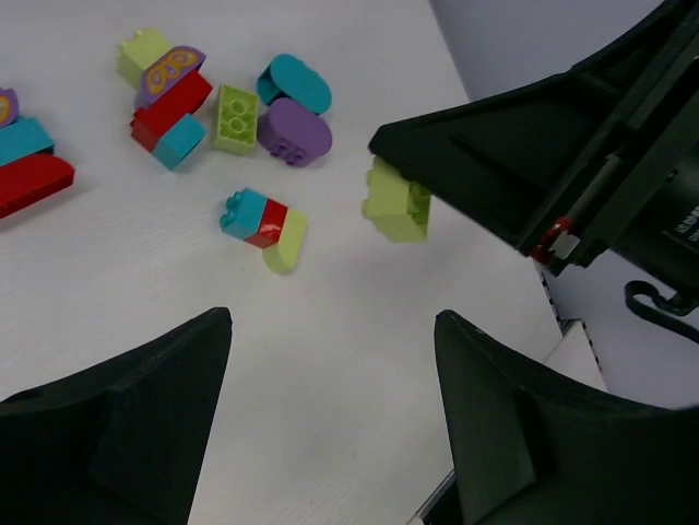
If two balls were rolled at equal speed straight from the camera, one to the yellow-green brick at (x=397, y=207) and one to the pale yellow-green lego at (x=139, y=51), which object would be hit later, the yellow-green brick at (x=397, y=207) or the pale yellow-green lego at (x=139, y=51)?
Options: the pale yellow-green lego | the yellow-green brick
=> the pale yellow-green lego
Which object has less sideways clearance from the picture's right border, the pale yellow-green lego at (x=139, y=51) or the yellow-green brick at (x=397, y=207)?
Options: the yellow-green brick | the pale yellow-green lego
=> the yellow-green brick
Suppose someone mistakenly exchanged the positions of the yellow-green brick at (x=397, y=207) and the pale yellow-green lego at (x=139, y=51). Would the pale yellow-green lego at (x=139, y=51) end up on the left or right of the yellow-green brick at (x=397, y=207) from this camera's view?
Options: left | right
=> right
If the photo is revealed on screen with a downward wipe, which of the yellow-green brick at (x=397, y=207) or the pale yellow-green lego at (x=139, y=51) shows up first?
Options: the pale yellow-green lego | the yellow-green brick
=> the pale yellow-green lego
